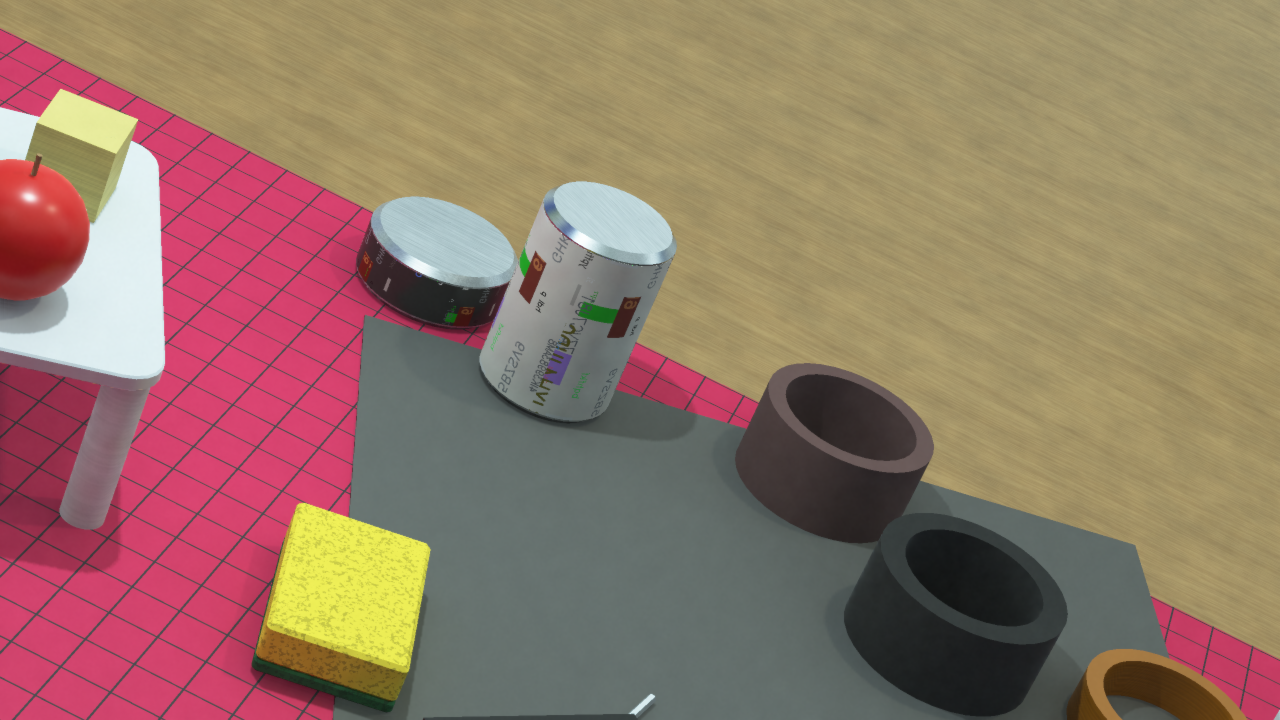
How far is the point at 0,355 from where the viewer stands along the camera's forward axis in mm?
1302

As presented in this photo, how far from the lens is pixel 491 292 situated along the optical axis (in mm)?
1631

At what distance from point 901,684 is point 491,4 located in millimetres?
2158

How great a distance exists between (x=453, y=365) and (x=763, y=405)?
16.6 cm

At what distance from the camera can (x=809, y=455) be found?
5.178 feet

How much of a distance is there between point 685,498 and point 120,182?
34.1 centimetres

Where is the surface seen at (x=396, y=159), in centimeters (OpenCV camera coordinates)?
(-25.5, -21.0, 315.4)

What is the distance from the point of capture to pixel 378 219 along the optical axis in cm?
163.8

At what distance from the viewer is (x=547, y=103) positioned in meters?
3.395

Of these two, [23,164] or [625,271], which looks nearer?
[23,164]

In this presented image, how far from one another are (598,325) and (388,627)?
268 millimetres

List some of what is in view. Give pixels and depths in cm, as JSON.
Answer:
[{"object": "can", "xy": [436, 262], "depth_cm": 162.0}]

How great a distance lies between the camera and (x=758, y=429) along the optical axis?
160.6 centimetres

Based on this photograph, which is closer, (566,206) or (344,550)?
(344,550)

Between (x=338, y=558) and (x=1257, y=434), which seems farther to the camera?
(x=1257, y=434)

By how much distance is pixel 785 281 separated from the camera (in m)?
3.248

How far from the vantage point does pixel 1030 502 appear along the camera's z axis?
3044 mm

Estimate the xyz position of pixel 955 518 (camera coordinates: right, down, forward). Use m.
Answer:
(0.164, 0.082, 1.566)
